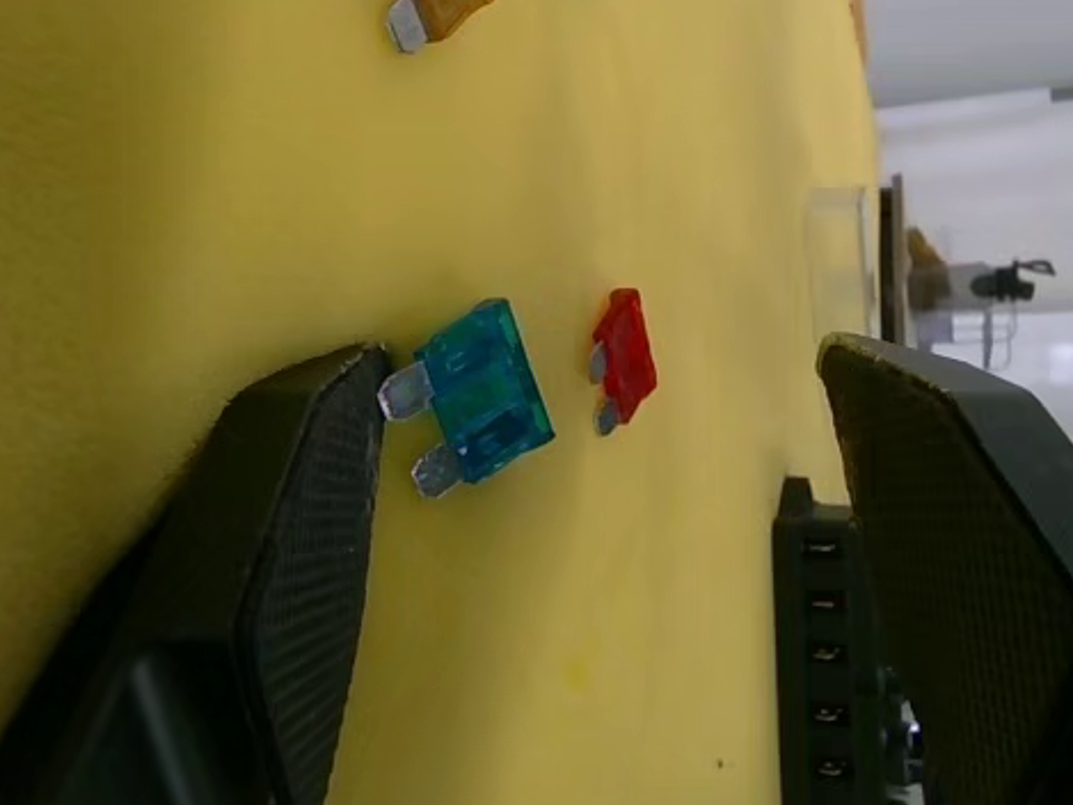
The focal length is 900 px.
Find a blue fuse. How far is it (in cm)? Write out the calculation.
Position in the image: (470, 376)
Edge pixels: (435, 334), (497, 469)
Size in pixels = √((497 - 435)² + (469 - 334)²) = 149 px
True size ≈ 1.7 cm
Distance from the camera = focal length · true size / size in pixels = 900 · 1.7 / 149 = 10.3 cm
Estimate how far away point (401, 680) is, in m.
0.089
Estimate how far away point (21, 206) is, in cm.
6.2
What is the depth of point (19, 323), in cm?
6.2
